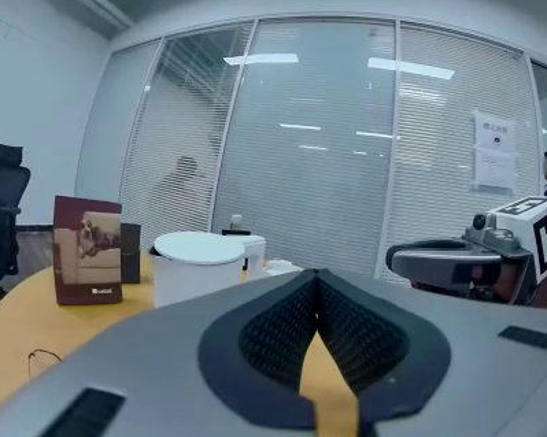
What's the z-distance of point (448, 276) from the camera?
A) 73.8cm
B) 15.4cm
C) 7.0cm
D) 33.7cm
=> B) 15.4cm
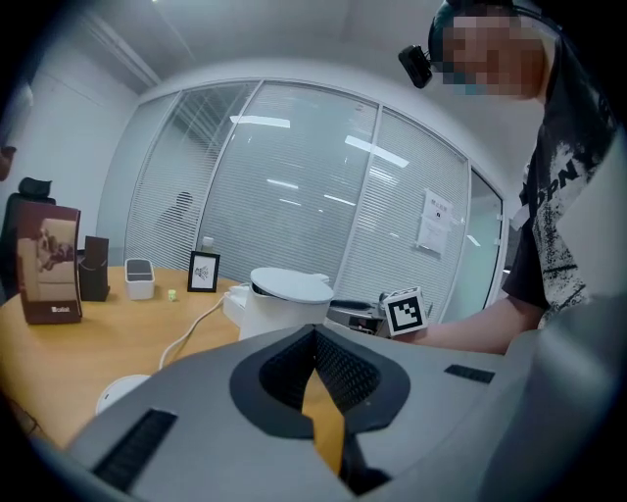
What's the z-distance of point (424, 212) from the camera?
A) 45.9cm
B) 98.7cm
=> B) 98.7cm
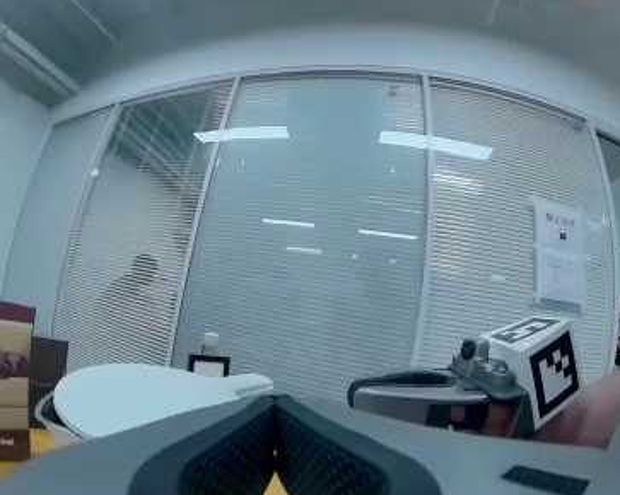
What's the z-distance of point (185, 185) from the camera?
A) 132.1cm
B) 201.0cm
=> A) 132.1cm
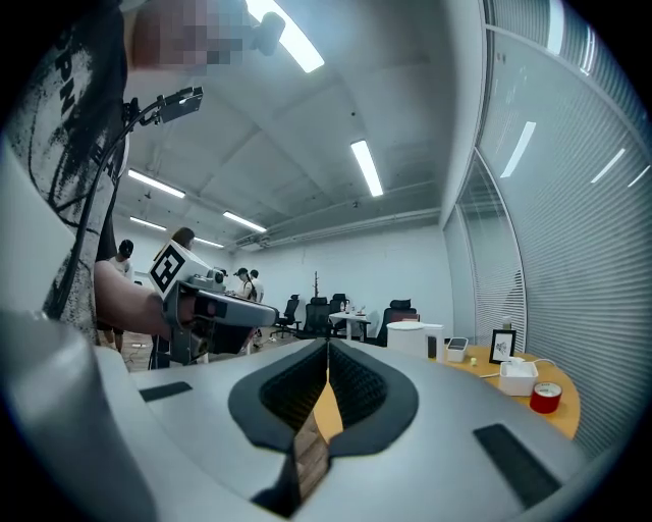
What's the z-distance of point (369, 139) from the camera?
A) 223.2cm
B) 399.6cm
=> A) 223.2cm
